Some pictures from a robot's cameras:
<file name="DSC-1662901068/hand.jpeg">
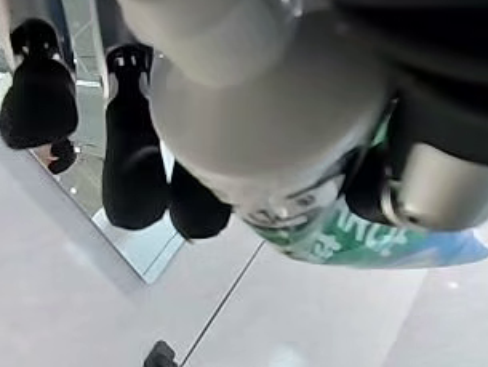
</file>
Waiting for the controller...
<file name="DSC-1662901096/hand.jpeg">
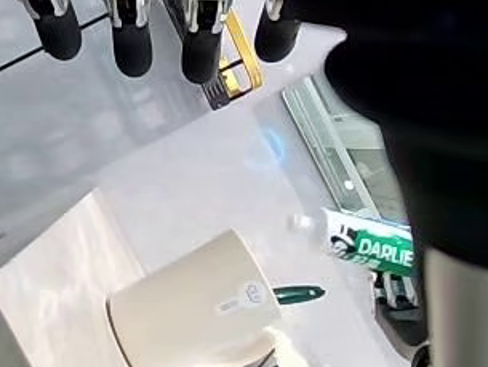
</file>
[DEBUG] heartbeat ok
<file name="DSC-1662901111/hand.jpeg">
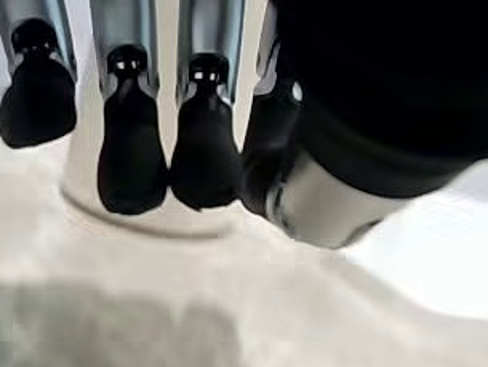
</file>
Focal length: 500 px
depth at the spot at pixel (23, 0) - 11 centimetres.
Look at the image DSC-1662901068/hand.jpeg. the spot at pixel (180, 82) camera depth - 8 centimetres.
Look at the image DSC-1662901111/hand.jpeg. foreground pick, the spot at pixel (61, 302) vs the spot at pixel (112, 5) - The spot at pixel (112, 5).
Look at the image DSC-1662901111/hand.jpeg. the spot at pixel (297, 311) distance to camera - 19 centimetres.
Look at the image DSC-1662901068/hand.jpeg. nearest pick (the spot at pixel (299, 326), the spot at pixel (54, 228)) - The spot at pixel (54, 228).
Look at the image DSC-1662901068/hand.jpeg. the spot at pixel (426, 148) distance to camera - 8 centimetres.
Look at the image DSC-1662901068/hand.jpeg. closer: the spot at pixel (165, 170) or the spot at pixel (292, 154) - The spot at pixel (292, 154).
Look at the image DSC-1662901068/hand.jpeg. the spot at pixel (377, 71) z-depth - 7 centimetres.
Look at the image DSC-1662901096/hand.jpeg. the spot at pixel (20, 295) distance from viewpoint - 24 centimetres.
